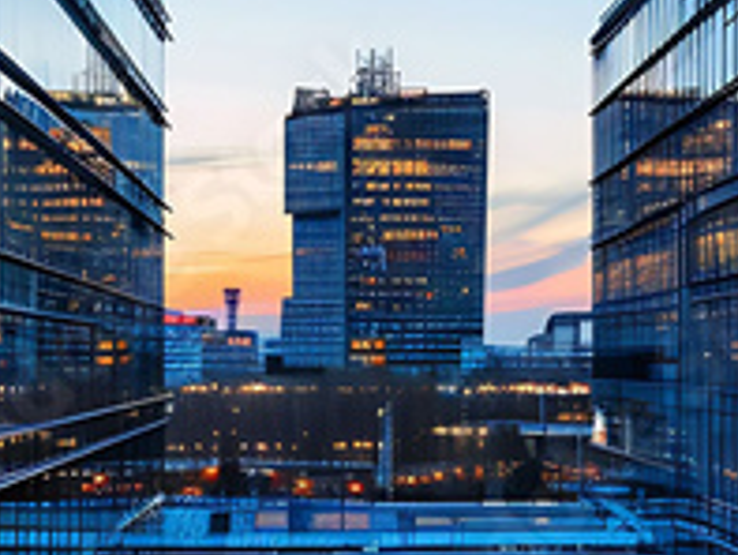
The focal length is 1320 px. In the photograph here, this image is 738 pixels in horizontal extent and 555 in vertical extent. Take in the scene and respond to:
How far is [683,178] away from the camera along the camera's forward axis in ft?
107

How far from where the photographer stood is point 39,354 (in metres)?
25.9

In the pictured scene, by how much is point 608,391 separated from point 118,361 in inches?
591

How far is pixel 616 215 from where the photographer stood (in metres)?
38.4

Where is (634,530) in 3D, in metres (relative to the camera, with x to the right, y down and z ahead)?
(6.90, 6.61, 33.38)

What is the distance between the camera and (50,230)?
27.2m

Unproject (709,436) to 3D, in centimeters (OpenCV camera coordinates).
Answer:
(788, 375, 2995)

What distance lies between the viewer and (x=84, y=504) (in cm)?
2916

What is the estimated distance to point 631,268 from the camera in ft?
122

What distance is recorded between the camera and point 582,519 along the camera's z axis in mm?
35435

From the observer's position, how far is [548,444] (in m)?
49.9

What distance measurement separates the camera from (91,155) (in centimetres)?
3075

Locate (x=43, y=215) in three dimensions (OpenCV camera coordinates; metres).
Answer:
(-6.46, -1.12, 26.64)
